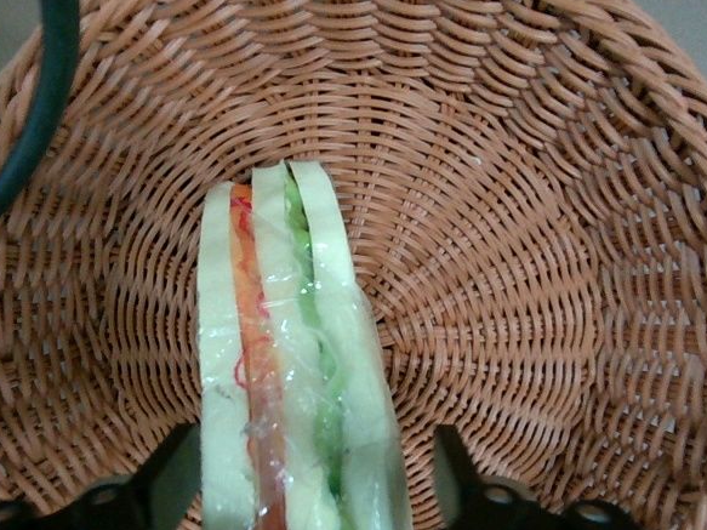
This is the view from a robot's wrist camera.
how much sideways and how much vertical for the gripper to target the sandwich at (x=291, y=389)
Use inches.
Go 0.2 inches left and 1.2 inches up.
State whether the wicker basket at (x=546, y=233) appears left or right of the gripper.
Confirmed: right.
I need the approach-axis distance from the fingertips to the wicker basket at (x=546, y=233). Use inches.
The wicker basket at (x=546, y=233): 1.4 inches.
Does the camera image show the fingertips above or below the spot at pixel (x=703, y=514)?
The fingertips appear above the spot at pixel (x=703, y=514) in the camera image.
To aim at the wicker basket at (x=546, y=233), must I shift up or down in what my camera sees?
Up, toward the wicker basket at (x=546, y=233).
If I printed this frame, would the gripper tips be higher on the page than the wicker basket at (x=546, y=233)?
No.
